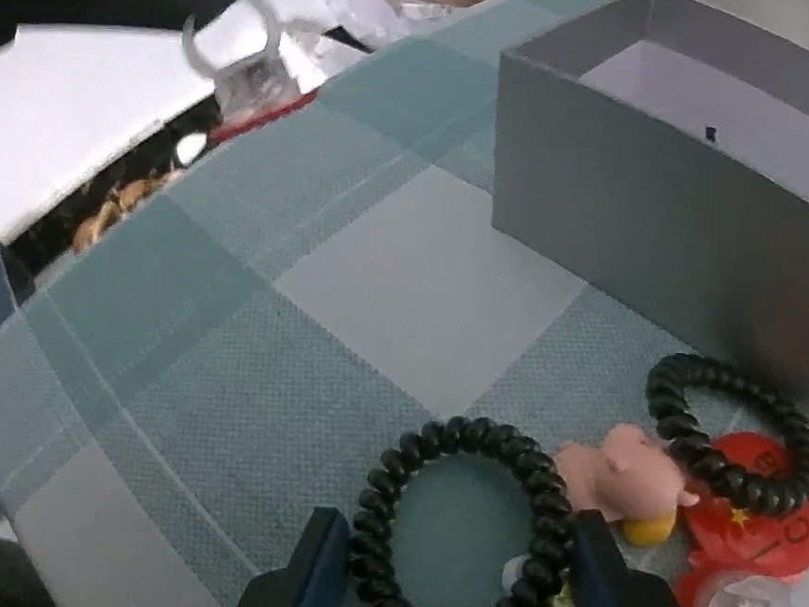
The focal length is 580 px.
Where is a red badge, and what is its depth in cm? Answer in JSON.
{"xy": [772, 538], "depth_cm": 12.1}
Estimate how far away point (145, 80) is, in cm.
76.0
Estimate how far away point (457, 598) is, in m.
0.123
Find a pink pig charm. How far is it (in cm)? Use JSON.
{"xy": [622, 477], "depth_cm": 11.9}
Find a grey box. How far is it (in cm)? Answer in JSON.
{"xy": [772, 248], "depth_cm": 11.6}
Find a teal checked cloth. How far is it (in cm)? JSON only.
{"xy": [258, 323], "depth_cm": 16.3}
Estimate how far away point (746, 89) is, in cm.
17.5
